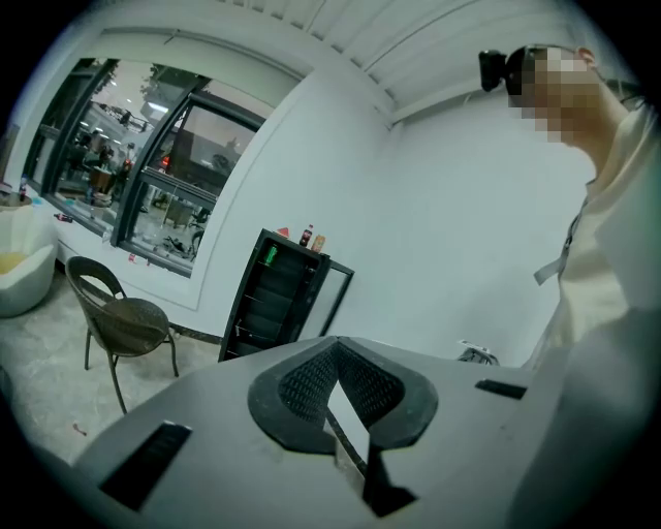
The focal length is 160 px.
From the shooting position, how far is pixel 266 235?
731 mm

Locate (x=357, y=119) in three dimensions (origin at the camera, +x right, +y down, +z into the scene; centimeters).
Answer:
(22.8, -134.1, 113.5)

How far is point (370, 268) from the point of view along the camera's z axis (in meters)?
1.02

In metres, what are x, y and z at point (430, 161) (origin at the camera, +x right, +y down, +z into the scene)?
(0.701, -0.737, 0.904)

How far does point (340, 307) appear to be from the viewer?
1098mm

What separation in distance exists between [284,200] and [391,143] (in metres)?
1.21

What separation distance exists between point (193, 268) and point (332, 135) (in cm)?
143.9

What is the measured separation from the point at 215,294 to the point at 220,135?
4.391ft

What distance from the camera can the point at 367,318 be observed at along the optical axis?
0.91 meters

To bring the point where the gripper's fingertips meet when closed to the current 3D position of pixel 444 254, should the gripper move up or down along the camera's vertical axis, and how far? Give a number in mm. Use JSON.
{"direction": "up", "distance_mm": 97}

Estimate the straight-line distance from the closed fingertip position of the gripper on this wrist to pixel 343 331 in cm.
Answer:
98.8

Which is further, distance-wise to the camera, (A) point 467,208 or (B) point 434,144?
(B) point 434,144

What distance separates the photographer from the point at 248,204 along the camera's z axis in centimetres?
93.2

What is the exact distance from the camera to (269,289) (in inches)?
39.78

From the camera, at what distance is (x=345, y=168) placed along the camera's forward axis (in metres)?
1.17

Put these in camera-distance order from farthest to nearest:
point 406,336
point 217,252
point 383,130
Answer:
point 383,130, point 217,252, point 406,336

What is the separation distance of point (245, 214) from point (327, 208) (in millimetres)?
596

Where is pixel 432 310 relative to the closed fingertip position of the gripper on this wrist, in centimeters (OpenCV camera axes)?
(46.1, 17.1, 54.2)

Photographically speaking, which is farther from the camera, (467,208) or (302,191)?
(302,191)

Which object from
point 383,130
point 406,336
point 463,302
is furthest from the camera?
point 383,130

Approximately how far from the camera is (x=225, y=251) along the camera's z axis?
0.93 meters

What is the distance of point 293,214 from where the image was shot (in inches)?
41.94

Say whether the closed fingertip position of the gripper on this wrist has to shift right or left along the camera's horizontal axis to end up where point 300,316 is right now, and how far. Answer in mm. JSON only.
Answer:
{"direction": "left", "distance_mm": 183}

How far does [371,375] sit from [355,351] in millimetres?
17

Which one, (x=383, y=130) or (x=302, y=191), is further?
(x=383, y=130)

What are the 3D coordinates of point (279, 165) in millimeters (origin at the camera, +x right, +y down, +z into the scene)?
(-378, -685, 958)

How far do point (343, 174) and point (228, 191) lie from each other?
865 millimetres
